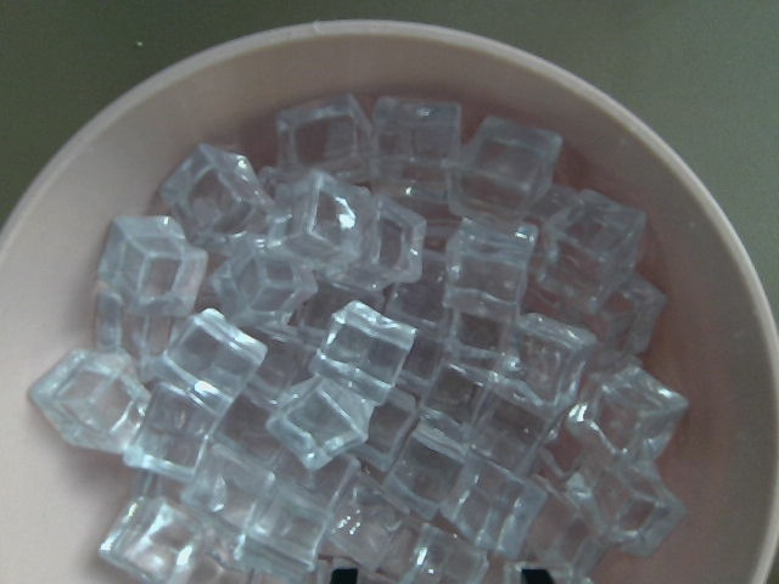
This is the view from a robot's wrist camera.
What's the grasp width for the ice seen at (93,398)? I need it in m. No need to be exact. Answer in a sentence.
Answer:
The ice seen at (93,398) measures 0.03 m across.
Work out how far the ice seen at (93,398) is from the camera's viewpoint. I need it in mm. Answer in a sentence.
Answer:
Seen from the camera, the ice seen at (93,398) lies at a depth of 159 mm.
